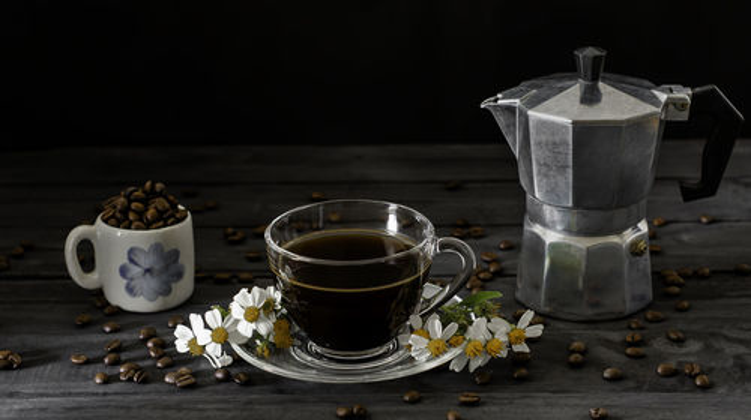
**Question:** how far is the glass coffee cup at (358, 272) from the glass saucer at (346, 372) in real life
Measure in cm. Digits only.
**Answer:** 5.4

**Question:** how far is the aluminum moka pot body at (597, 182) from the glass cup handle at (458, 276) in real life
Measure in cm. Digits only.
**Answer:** 9.9

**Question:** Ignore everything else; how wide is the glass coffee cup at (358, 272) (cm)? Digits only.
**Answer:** 10.3

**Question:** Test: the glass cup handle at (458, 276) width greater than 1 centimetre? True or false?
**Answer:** true

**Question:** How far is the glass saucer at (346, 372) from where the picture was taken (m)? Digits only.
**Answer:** 0.791

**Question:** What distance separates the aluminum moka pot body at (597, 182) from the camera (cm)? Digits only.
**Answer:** 84.7

